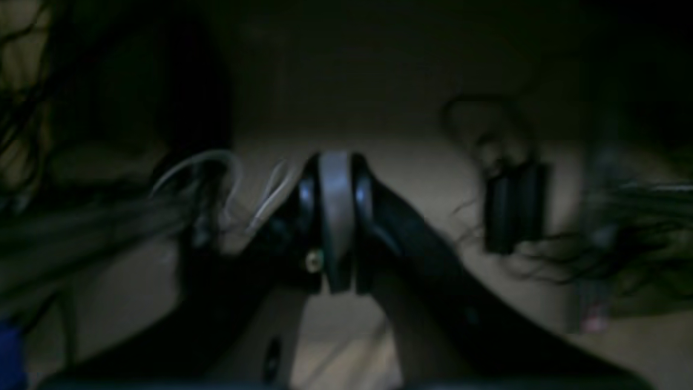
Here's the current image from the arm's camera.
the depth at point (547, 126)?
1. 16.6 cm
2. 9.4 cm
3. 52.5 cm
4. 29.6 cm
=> 3. 52.5 cm
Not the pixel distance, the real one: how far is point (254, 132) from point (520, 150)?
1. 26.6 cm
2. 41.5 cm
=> 2. 41.5 cm
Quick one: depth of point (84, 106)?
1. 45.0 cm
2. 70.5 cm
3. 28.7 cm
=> 1. 45.0 cm
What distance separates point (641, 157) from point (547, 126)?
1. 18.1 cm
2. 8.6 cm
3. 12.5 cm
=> 1. 18.1 cm
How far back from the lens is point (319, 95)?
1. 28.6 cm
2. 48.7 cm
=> 2. 48.7 cm
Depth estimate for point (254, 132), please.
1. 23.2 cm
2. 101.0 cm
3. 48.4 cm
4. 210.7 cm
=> 3. 48.4 cm
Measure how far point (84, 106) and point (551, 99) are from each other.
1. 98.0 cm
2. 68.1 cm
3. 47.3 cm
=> 2. 68.1 cm
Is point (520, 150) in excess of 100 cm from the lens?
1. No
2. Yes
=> 1. No
